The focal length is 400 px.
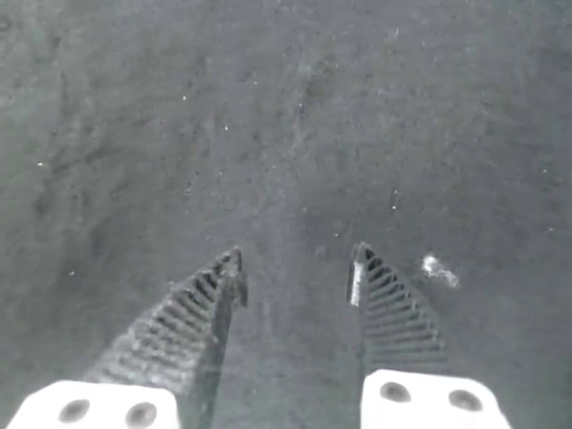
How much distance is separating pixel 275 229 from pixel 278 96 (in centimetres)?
4.8

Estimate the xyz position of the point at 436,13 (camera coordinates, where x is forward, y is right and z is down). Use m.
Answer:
(0.141, 0.054, -0.067)

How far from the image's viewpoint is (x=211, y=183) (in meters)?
0.15

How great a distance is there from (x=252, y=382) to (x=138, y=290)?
2.17 inches

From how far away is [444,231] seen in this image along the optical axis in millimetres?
144

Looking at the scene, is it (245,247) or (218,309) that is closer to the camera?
(218,309)

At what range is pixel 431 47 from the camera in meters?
0.14

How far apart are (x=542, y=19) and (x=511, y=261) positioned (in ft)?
0.28

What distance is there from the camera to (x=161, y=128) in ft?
0.49

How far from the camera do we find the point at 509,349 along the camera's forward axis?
0.474 ft

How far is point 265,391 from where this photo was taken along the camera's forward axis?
15.2 centimetres

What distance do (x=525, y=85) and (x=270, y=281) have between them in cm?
11.2

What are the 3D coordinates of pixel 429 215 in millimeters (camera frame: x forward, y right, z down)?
(144, 53, 3)

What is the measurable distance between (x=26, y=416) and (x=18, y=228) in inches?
4.13

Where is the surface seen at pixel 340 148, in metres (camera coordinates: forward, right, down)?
(0.145, 0.021, -0.021)

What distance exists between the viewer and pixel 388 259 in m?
0.15

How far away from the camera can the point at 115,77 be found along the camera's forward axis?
0.15m

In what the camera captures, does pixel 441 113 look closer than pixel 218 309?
No

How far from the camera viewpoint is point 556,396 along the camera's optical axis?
14.4cm

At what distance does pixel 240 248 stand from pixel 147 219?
0.04m

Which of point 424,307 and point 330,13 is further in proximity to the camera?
point 330,13
